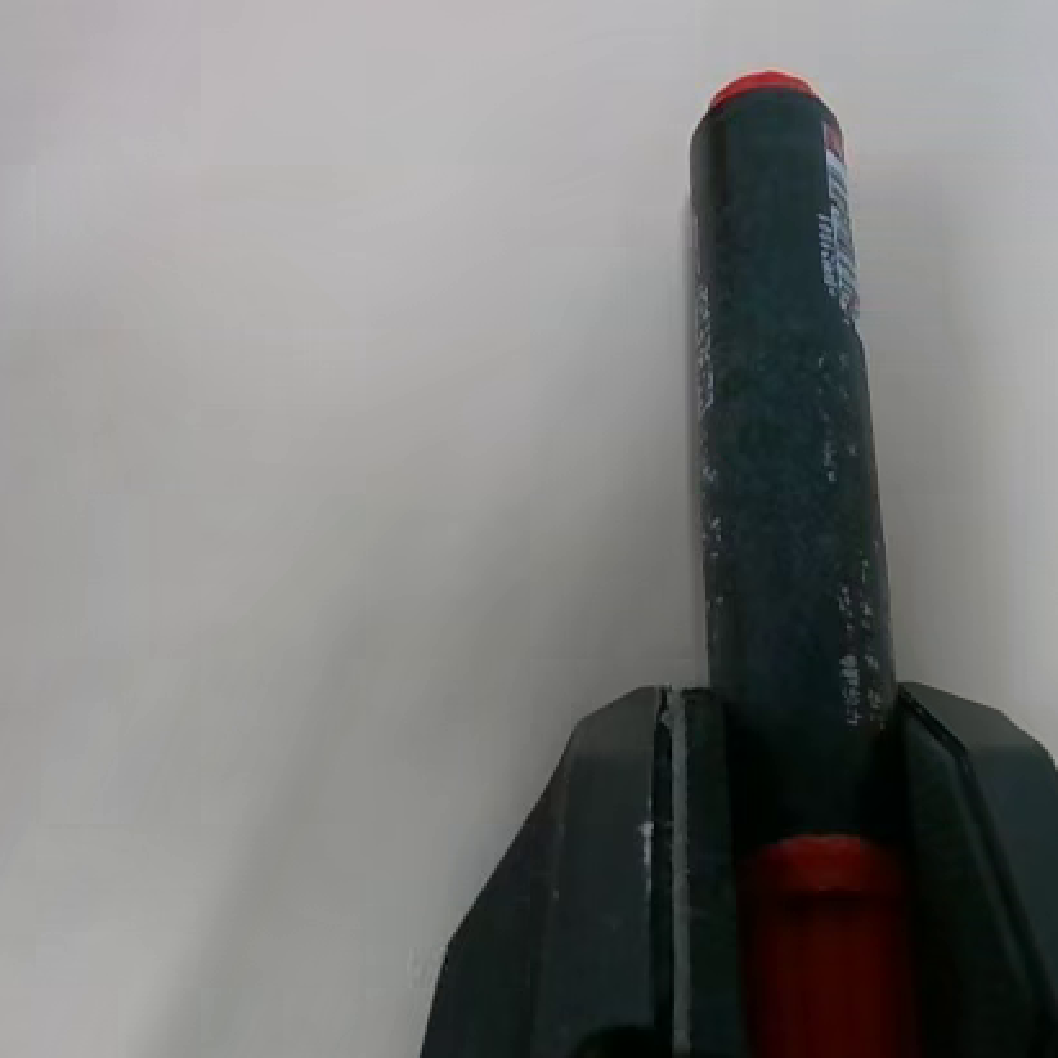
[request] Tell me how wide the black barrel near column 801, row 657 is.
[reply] 1.6 cm
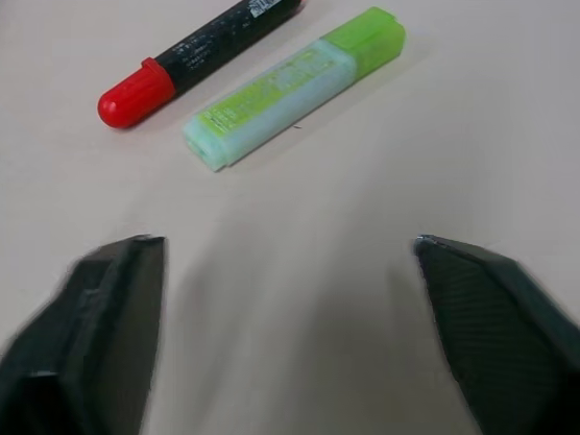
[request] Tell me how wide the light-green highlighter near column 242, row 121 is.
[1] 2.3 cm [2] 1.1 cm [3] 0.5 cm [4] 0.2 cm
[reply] [1] 2.3 cm
